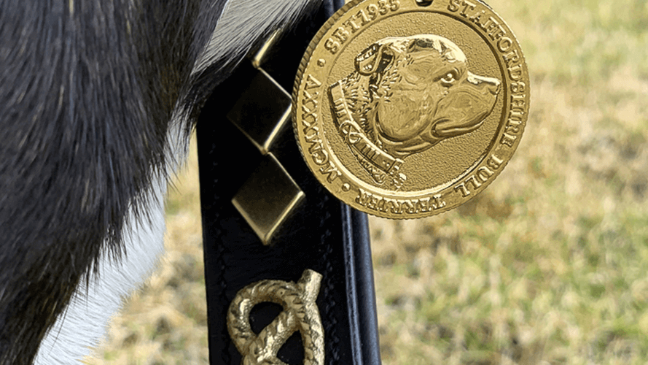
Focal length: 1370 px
- I'm wondering how far the gold rope knot ornament at [267, 351] is from the gold coin pendant at [410, 100].
A. 0.110 m B. 0.025 m C. 0.232 m D. 0.052 m
- D
- I'm wondering how far the spot at [348, 348] is from the spot at [6, 321].
A. 0.142 m B. 0.065 m
- B
- I'm wondering how far the spot at [432, 155] is from the spot at [236, 264].
A. 0.020 m B. 0.093 m C. 0.043 m D. 0.201 m
- C
- Distance to the gold rope knot ornament at [267, 351] exceeds distance to the spot at [6, 321] by how much?
A. 0.044 m B. 0.277 m C. 0.081 m D. 0.150 m
- A
- How far is the gold coin pendant from me, looking through this camera?
A. 0.223 m B. 0.054 m C. 0.453 m D. 0.110 m
- A
